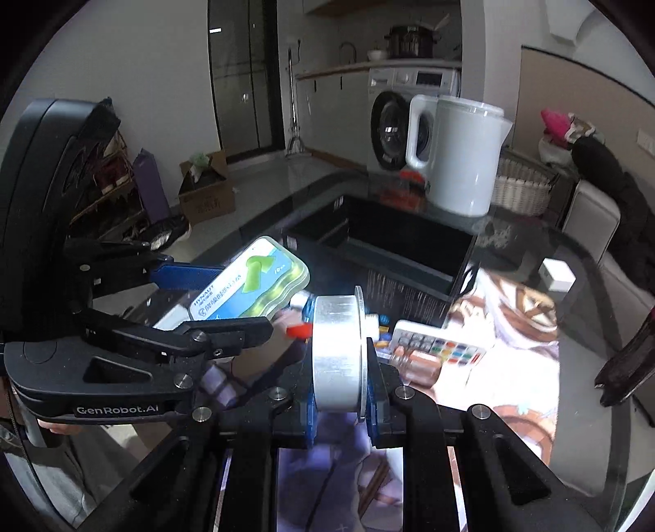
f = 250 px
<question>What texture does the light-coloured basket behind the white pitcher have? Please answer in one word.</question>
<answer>Woven</answer>
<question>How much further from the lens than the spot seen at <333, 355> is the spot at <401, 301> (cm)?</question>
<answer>approximately 10.4 centimeters</answer>
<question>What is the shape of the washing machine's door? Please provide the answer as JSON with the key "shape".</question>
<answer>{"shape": "round"}</answer>
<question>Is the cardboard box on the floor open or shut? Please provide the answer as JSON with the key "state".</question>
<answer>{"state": "open"}</answer>
